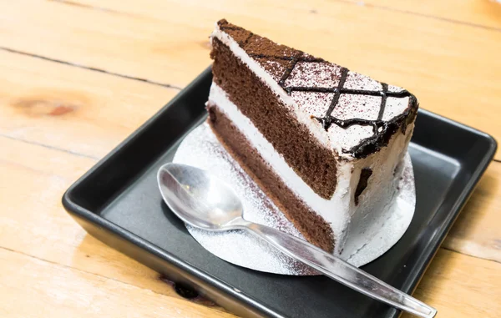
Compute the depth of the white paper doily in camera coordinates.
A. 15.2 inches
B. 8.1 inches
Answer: A
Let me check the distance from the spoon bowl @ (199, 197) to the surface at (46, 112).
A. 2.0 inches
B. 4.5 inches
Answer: B
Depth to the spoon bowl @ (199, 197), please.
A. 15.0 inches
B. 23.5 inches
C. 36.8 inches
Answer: A
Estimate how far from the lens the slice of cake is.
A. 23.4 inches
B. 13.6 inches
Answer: B
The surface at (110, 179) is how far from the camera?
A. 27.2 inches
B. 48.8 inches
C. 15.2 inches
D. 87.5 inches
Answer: C
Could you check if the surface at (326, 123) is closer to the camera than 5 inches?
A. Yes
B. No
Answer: B
